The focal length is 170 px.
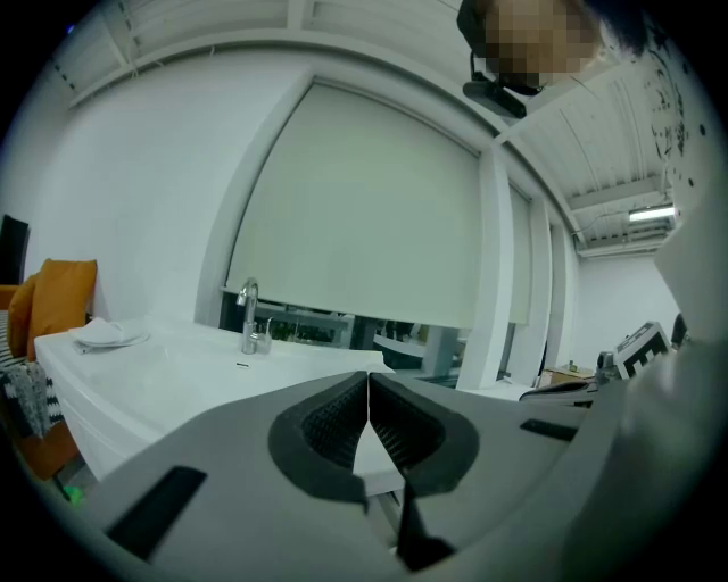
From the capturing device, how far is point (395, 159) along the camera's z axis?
0.948 metres

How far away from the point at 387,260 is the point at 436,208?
524mm

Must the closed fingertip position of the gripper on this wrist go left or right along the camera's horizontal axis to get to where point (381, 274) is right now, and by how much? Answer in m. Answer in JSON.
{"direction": "right", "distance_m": 0.081}

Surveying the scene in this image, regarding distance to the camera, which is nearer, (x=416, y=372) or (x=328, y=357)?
(x=328, y=357)

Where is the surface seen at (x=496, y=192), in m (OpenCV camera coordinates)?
(1.044, -0.748, 1.066)

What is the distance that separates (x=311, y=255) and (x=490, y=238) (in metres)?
1.257

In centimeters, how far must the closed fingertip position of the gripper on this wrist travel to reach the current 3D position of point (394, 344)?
162.6

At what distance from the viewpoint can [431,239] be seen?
3.321ft

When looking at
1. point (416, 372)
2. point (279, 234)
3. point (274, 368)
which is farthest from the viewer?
point (416, 372)

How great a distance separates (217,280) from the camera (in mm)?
634

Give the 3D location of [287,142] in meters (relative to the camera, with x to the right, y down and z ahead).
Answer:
(-0.439, -0.817, 0.754)

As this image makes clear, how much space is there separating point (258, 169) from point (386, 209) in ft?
2.395

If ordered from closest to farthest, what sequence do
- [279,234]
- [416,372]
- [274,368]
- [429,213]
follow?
[274,368], [279,234], [429,213], [416,372]

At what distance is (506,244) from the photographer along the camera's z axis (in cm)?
104.8

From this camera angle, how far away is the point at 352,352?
2.163 ft

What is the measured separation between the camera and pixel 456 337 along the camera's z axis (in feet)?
4.769

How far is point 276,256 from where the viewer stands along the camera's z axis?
0.757m

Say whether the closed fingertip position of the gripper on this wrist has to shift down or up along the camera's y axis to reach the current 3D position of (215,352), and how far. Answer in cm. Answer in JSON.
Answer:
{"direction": "down", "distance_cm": 16.4}

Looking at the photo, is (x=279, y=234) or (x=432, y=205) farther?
(x=432, y=205)

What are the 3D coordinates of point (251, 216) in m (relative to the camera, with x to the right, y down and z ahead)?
(-0.550, -0.342, 0.716)

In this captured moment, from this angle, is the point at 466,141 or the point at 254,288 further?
the point at 466,141

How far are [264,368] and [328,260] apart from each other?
1.794 ft

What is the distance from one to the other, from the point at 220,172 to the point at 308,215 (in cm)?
45.4

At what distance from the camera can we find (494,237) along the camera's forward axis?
107.4 centimetres

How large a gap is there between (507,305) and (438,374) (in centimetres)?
84.9

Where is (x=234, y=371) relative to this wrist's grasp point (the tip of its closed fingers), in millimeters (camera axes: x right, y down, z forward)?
(-412, 211, 318)

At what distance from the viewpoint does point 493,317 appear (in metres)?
0.997
